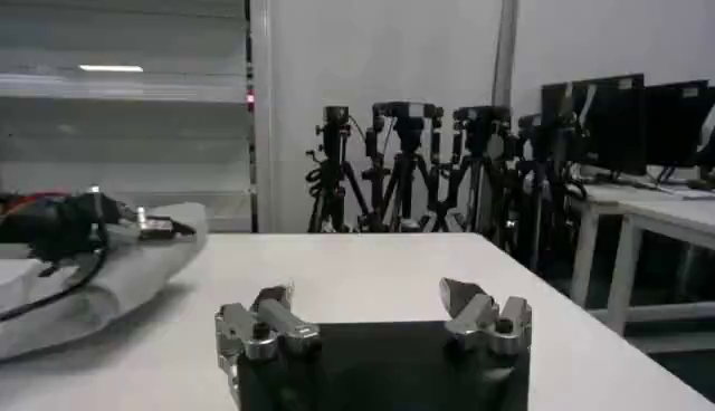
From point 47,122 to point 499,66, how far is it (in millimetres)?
1835

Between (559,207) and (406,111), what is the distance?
62.6cm

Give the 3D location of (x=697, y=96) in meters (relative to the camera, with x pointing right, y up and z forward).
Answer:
(1.223, 0.422, 1.336)

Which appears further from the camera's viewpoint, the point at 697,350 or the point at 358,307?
the point at 697,350

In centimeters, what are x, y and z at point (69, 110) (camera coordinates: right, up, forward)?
(-101.3, 35.5, 126.8)

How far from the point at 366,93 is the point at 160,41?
2.690 ft

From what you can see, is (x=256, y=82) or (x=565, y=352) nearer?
(x=565, y=352)

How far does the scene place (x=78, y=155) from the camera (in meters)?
1.300

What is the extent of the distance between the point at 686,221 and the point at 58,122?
1.947m

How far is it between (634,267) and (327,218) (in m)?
0.959

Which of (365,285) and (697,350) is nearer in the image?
(365,285)

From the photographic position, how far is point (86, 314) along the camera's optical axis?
0.327 m

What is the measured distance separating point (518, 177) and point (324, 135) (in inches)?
28.64

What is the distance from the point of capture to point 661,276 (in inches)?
79.84

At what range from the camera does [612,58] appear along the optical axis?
5.957ft

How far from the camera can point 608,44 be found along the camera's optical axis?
5.896 feet

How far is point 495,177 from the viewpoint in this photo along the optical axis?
131.5cm

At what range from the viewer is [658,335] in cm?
146.6

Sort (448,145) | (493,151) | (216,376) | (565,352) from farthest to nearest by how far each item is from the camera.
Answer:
1. (448,145)
2. (493,151)
3. (565,352)
4. (216,376)

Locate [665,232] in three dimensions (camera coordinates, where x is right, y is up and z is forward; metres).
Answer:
(0.835, -0.056, 1.007)

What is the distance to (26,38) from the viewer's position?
1230 millimetres

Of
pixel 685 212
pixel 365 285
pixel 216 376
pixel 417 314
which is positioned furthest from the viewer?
pixel 685 212

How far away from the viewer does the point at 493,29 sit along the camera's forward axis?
1.703 m
